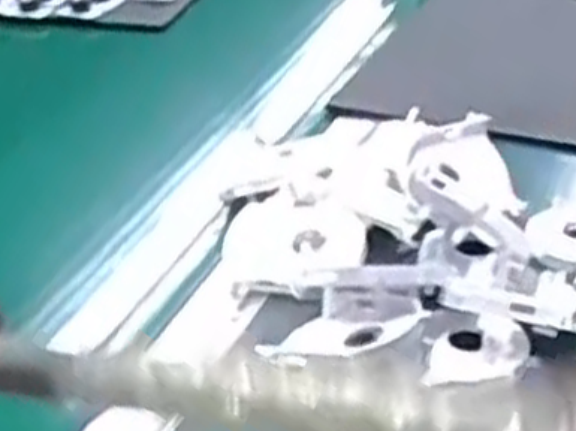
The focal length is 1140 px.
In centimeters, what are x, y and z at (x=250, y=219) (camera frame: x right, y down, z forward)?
(-2.3, 0.2, 70.3)

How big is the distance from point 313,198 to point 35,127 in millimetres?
533

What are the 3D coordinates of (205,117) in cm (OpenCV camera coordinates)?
(-8.3, -9.8, 114.1)

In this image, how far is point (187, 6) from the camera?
42.70 inches

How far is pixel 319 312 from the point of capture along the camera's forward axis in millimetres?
650

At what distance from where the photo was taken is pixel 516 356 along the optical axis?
1.975ft

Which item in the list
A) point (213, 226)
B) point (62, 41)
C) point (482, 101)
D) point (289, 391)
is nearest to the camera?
point (289, 391)

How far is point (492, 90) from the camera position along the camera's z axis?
4.251ft

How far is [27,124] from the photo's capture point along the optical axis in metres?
1.166

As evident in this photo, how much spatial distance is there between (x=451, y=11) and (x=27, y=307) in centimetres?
59.0

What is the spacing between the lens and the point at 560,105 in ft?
4.137

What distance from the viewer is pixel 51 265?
130.4 cm

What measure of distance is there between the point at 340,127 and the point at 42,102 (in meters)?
0.406

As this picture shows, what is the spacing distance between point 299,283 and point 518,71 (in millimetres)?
690

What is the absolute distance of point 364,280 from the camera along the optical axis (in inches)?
23.92

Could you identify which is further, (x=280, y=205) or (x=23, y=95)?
(x=23, y=95)

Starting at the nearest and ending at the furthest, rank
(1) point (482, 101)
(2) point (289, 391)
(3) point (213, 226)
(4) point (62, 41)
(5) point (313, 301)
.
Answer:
1. (2) point (289, 391)
2. (5) point (313, 301)
3. (3) point (213, 226)
4. (4) point (62, 41)
5. (1) point (482, 101)

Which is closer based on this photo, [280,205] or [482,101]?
[280,205]

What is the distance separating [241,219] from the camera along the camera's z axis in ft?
2.306

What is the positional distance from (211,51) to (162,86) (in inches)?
2.51

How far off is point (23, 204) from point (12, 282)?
111 mm

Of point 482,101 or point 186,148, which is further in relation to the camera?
point 482,101

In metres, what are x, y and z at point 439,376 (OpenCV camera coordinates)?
(0.079, 0.084, 0.590)
